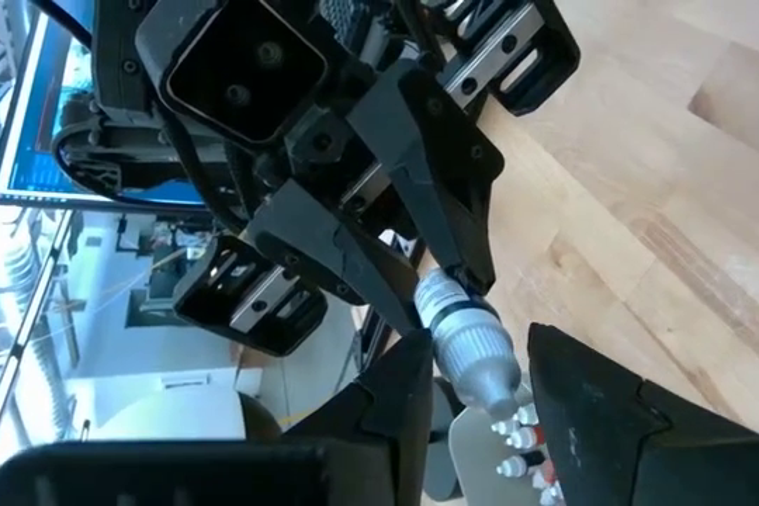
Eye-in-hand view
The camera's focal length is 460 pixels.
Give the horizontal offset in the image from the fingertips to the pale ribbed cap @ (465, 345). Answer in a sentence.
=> The lateral offset of the pale ribbed cap @ (465, 345) from the gripper fingertips is 0.3cm to the left.
